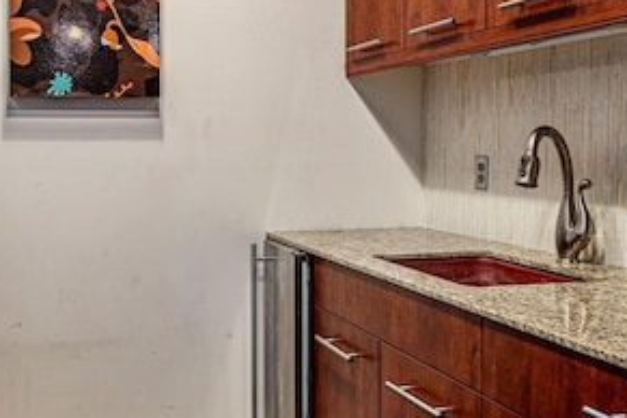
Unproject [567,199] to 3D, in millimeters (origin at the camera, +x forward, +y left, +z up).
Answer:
(2214, -659, 33)

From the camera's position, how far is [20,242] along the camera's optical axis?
8.51 ft

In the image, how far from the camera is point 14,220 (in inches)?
102

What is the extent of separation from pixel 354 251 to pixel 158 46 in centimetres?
98

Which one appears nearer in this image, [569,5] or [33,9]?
[569,5]

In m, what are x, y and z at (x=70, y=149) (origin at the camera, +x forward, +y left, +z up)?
(2.62, 0.84, 0.20)

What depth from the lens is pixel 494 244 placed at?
265cm

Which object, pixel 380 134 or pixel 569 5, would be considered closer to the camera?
pixel 569 5

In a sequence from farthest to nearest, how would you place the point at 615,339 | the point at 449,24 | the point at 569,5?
the point at 449,24 → the point at 569,5 → the point at 615,339

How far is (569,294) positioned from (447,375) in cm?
31

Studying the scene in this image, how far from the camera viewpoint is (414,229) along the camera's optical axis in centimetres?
306

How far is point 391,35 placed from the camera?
262 cm

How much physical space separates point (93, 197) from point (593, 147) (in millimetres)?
1570

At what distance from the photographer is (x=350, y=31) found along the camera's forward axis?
9.59 feet

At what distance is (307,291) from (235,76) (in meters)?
0.84

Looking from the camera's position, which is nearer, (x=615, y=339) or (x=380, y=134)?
(x=615, y=339)

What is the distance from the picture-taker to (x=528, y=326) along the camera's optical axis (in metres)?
1.52

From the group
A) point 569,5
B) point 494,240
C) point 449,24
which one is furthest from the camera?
point 494,240

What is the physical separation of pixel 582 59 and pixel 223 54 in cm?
119

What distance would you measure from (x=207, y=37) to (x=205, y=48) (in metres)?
0.04

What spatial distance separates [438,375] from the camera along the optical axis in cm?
184

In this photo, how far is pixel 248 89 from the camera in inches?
112

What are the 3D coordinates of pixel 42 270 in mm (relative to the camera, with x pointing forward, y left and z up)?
(2630, 933, -213)
